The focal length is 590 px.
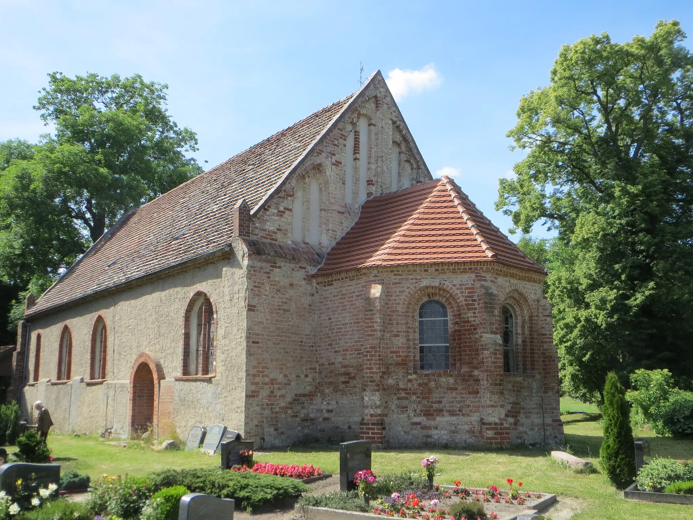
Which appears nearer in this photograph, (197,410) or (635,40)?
(197,410)

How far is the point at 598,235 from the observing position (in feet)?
71.5

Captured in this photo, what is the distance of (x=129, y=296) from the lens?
20.2 meters

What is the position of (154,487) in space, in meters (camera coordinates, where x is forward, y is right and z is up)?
(9.05, -2.92, -3.46)

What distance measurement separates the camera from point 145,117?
37.1 metres

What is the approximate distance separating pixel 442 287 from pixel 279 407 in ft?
17.0

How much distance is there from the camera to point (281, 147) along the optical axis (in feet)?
65.3

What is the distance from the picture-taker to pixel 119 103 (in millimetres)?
36656

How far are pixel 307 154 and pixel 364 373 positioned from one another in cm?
662

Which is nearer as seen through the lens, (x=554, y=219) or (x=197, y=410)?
(x=197, y=410)

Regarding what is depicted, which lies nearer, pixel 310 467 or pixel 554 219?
pixel 310 467

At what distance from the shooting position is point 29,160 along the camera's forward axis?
3134cm

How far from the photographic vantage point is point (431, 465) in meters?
9.31

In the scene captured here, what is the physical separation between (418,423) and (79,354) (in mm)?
14825

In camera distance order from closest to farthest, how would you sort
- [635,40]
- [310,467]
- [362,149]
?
[310,467], [362,149], [635,40]

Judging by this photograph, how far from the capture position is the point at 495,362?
14188mm

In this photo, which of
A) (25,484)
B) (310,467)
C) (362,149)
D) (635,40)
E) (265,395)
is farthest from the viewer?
(635,40)

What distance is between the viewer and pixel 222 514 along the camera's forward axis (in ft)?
22.7

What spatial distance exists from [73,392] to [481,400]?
16.2 m

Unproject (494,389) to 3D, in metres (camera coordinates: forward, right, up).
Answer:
(14.09, 3.51, -3.06)

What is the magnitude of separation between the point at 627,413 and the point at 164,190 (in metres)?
31.2

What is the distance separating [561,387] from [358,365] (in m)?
13.7

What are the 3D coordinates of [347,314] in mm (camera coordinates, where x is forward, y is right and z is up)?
(15680, 31, -1442)
